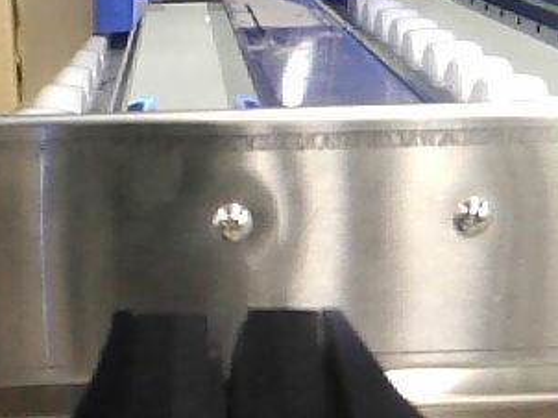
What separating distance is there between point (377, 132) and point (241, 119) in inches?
1.24

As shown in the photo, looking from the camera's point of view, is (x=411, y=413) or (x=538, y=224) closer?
(x=411, y=413)

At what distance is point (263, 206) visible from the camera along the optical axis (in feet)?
0.699

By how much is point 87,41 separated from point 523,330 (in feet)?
0.850

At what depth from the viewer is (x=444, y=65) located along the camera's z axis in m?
0.395

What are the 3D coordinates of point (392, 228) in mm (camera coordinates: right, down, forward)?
(26, 4, 218)

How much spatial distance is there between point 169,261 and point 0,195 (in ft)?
0.134

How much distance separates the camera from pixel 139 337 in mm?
106

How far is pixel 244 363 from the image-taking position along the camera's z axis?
0.103 meters

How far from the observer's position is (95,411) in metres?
0.093

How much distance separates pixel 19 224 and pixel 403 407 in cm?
13.5

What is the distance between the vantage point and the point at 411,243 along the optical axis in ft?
0.718

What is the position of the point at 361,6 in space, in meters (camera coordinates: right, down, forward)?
(0.050, -0.124, 0.558)

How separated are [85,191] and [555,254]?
4.33 inches

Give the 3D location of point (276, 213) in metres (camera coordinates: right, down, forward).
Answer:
(-0.001, 0.001, 0.214)

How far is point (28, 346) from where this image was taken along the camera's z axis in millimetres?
216

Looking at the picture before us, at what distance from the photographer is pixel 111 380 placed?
0.321 feet

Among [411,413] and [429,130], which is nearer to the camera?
[411,413]

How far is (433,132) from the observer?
0.688 ft
